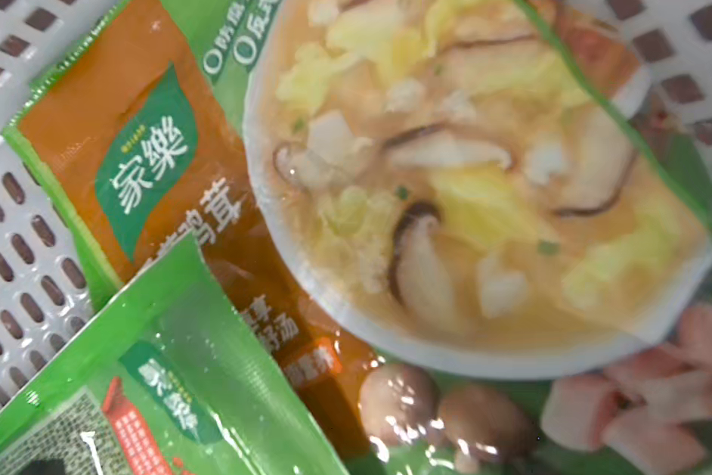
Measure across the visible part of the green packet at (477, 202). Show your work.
True size: about 9.3 cm
Edge pixels: (297, 393), (623, 48)
Size in pixels = sqrt((623 - 297)^2 + (393 - 48)^2) = 475 px
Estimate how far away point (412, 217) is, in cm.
10.3
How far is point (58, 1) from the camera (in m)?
0.136
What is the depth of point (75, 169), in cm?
15.0
